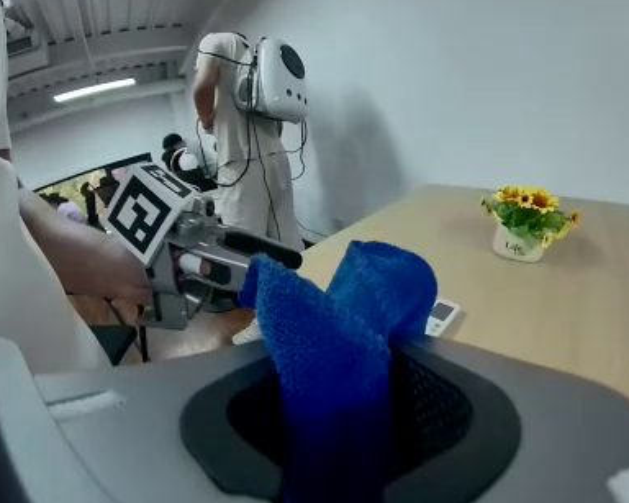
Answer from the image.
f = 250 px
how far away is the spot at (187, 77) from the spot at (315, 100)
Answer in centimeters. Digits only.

333.1

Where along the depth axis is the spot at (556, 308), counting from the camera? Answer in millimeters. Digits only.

303

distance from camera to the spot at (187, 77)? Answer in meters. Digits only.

3.274

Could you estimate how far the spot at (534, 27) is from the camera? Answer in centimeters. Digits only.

41.6

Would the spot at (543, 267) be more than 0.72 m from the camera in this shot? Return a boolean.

false

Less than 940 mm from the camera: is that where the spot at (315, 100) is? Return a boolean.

false

